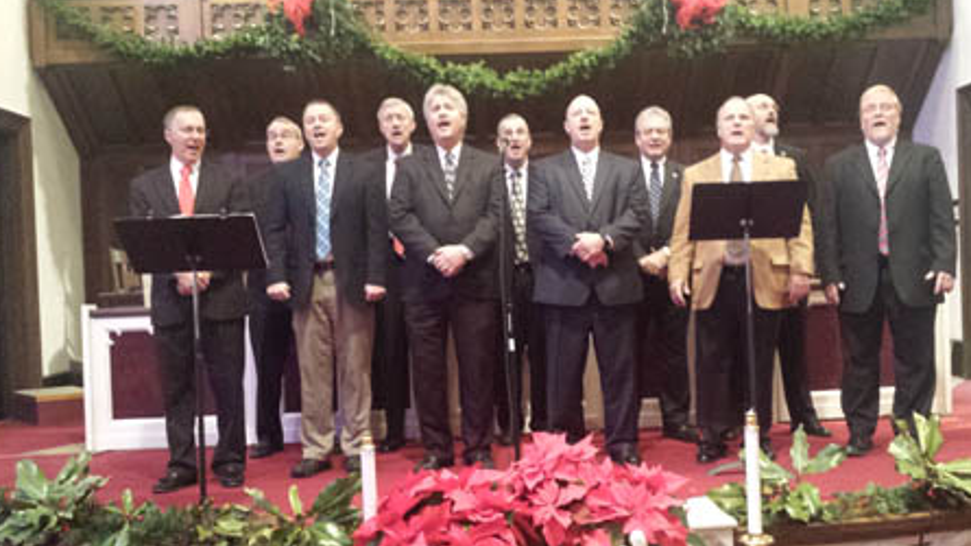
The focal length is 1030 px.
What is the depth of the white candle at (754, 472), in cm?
186.2
